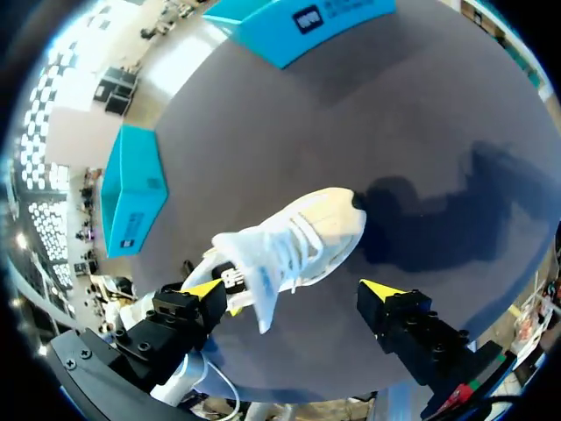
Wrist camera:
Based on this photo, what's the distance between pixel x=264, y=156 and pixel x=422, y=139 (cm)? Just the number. 25.4
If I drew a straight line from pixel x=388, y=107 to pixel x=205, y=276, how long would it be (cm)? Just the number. 39.0
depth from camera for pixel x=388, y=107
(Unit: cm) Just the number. 21.7
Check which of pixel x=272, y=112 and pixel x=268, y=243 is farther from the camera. pixel x=272, y=112
